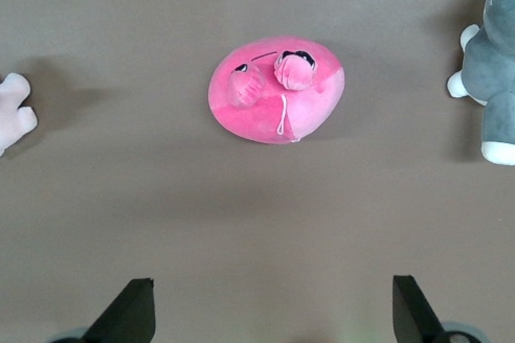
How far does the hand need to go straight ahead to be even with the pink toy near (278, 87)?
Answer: 332 millimeters forward.
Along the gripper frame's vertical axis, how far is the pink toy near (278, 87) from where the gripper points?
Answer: 81 millimeters up.
